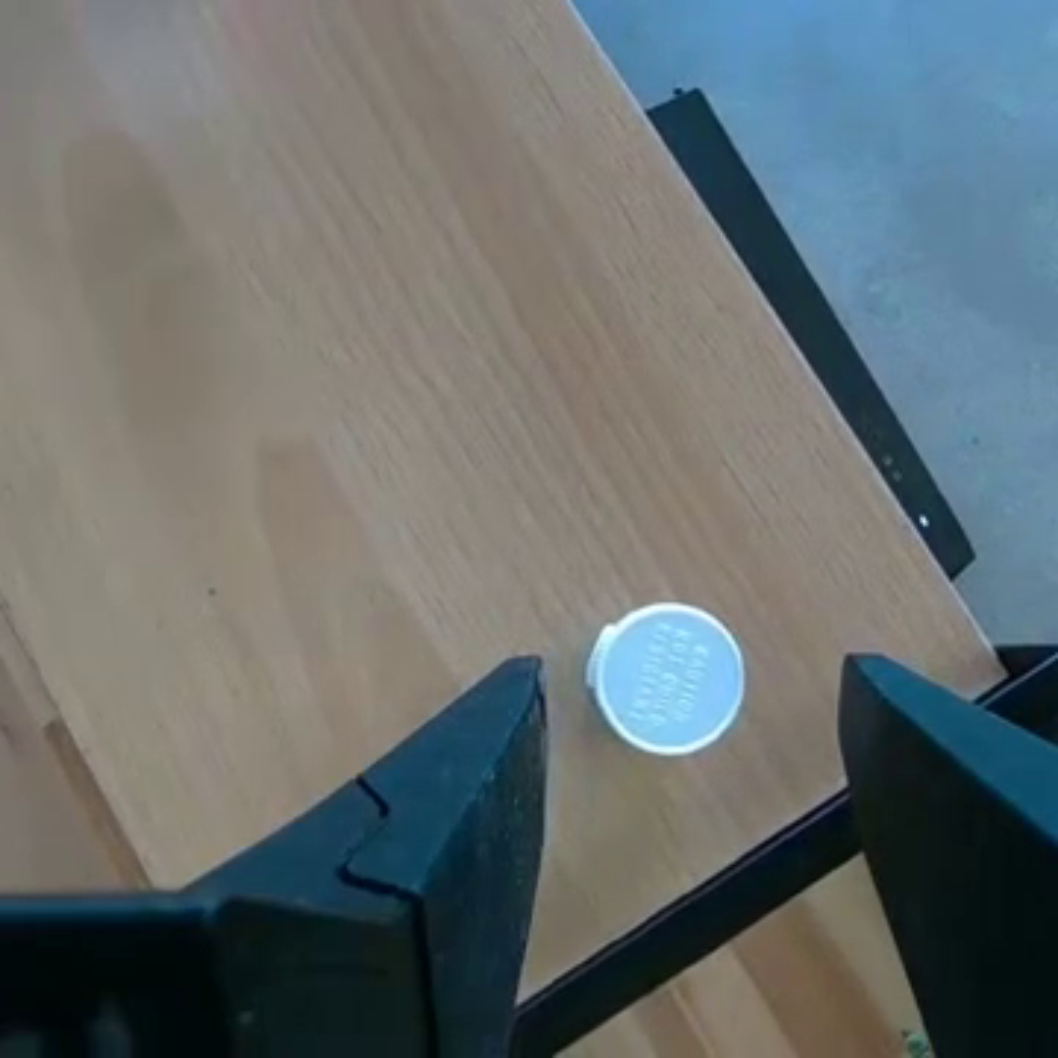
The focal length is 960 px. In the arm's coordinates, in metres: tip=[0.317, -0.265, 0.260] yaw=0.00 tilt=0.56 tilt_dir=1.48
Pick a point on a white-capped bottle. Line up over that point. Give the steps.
White-capped bottle: pixel (668, 683)
Spot straight below the gripper: (663, 699)
Offset right in the image ≈ 0.001 m
Offset up in the image ≈ 0.002 m
Image right, in the arm's axes = (cos(yaw), sin(yaw)) = (cos(0.00), sin(0.00)) = (1.000, 0.000)
Image up, in the arm's axes = (-sin(yaw), cos(yaw)) = (0.000, 1.000)
Move = offset right * image right + offset up * image up = 0.001 * (1.000, 0.000) + 0.002 * (0.000, 1.000) = (0.001, 0.002) m
Goal = tip + move = (0.317, -0.265) + (0.001, 0.002) = (0.318, -0.263) m
Length of the move = sqrt(0.001^2 + 0.002^2) = 0.002 m
Lined up before moving (within 0.02 m)? 0.002 < 0.02, so yes
